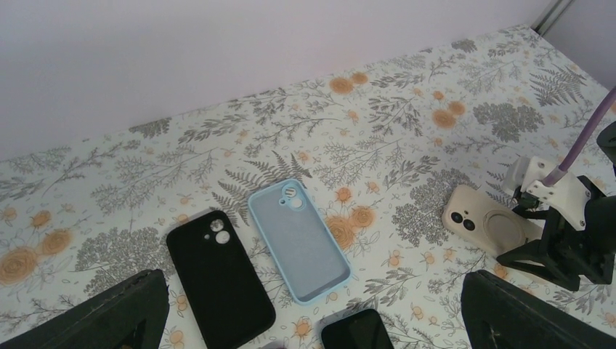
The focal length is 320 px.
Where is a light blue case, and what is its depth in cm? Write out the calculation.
Pixel: (311, 261)
Edge pixels: (271, 185), (327, 292)
Apparent size = sqrt((327 - 271)^2 + (292 - 185)^2) = 121 px
Physical size ≈ 15.2 cm
Distance from the camera = focal length * physical size / apparent size = 320 * 15.2 / 121 = 40.2 cm
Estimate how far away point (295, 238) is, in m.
0.39
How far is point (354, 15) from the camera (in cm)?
47.2
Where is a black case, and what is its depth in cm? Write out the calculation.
Pixel: (232, 307)
Edge pixels: (186, 296), (253, 267)
Apparent size = sqrt((253 - 186)^2 + (296 - 267)^2) = 73 px
Physical size ≈ 7.6 cm
Distance from the camera = focal length * physical size / apparent size = 320 * 7.6 / 73 = 33.3 cm
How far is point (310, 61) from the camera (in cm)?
50.9
